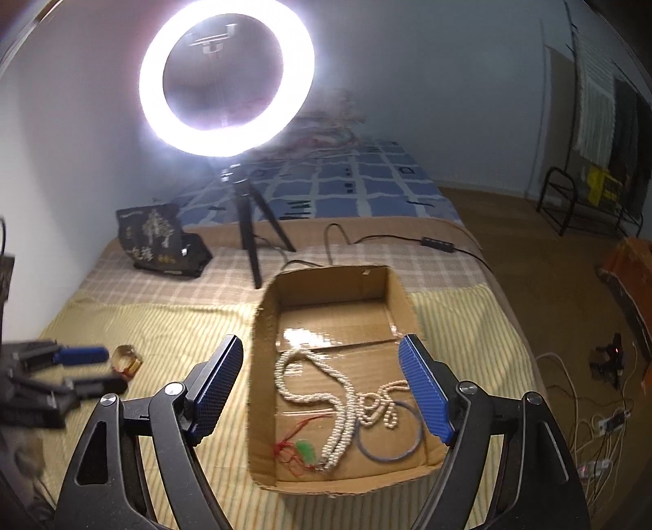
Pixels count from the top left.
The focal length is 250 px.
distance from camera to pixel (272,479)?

17.5 centimetres.

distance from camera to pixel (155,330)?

34.3 centimetres.

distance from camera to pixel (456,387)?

7.2 centimetres.

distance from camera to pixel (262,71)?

24.7 centimetres.

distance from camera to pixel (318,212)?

62.9 centimetres.

